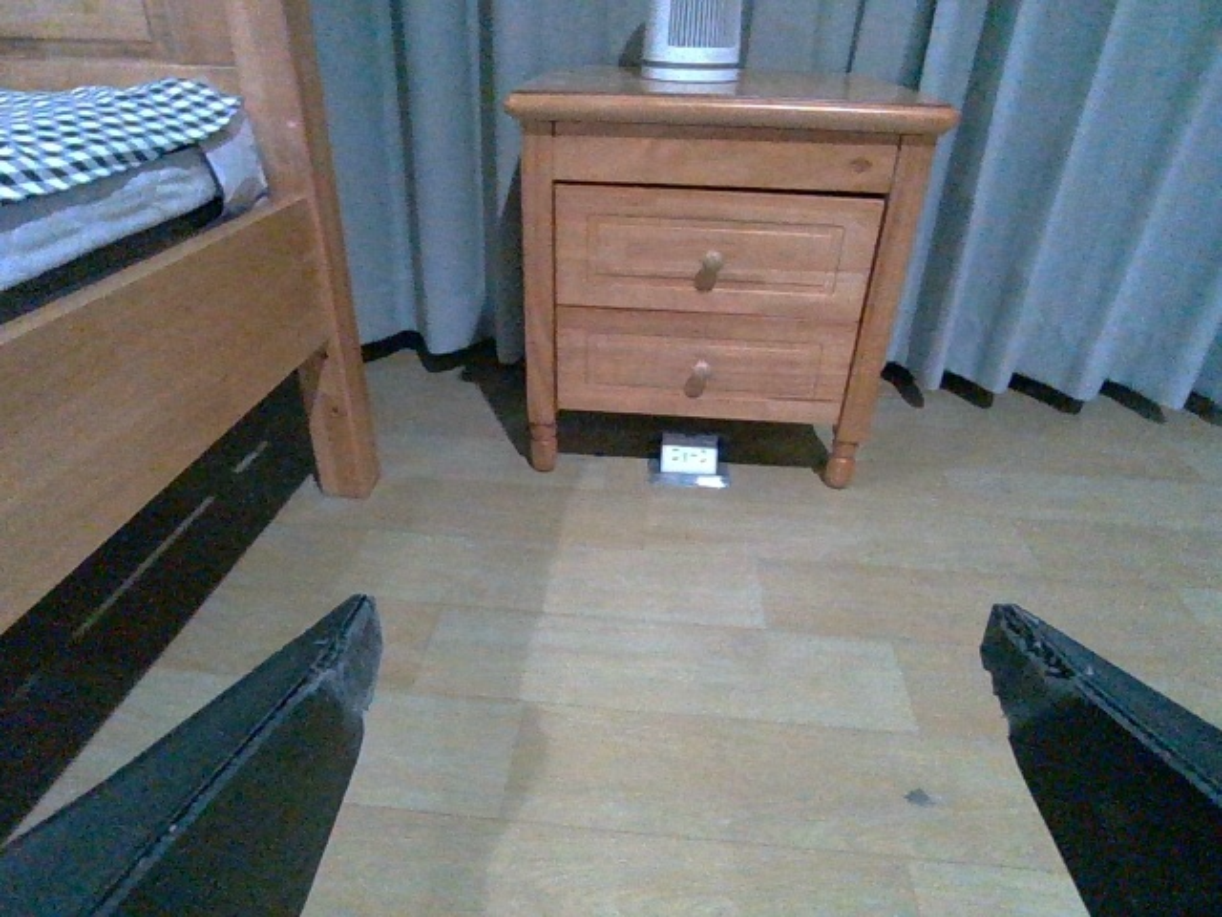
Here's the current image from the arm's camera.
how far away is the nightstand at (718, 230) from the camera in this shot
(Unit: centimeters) Roughly 87.3 cm.
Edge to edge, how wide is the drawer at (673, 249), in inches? It's about 5.4 in across.
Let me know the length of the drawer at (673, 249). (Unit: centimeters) It measures roughly 36.5 cm.
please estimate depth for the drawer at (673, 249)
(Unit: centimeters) I'd say 88.8 cm.
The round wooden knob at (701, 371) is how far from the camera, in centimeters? The depth is 95.7 cm.
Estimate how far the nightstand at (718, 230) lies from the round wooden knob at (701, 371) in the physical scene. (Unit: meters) That's roughly 0.174 m.
